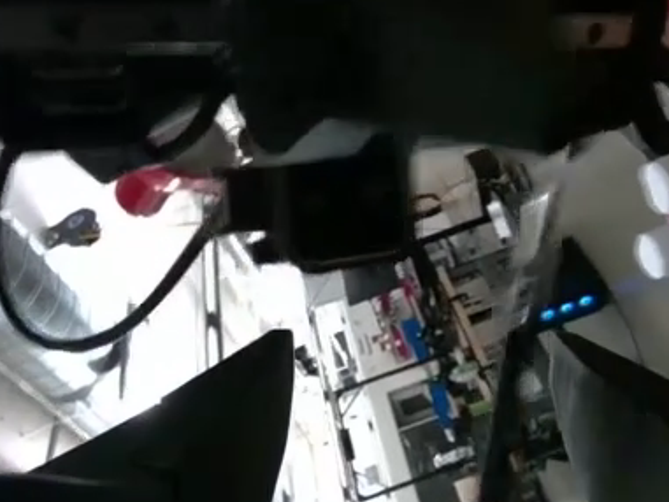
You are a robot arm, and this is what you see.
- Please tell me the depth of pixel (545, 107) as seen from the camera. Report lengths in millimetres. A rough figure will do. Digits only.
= 82
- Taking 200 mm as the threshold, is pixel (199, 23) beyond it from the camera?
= No.
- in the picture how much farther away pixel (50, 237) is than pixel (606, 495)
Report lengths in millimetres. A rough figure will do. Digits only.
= 3432
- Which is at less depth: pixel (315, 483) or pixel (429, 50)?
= pixel (429, 50)
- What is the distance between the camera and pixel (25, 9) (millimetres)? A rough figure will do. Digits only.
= 129
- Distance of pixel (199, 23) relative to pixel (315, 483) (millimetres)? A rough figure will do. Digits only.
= 4896
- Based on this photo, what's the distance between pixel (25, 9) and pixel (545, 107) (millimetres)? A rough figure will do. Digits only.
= 113
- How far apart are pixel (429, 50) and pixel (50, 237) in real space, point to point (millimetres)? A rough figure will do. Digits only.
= 3818
